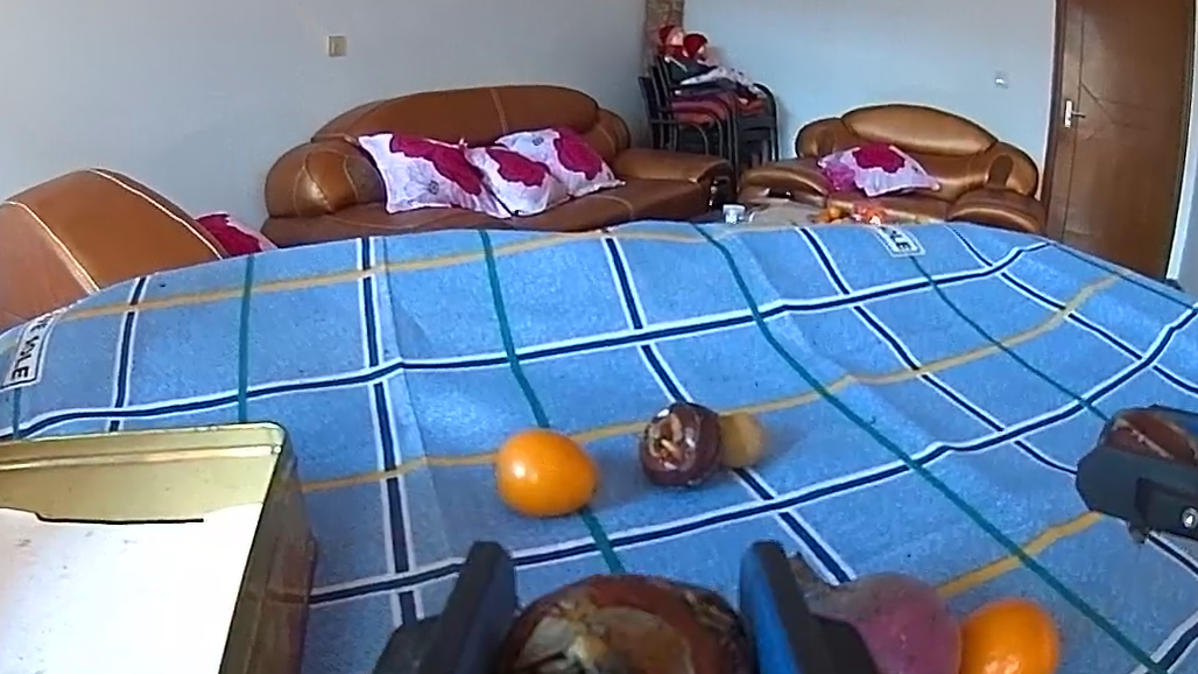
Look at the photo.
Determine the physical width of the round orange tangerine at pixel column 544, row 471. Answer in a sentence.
A grasp on the round orange tangerine at pixel column 544, row 471 requires a jaw opening of about 4.1 centimetres.
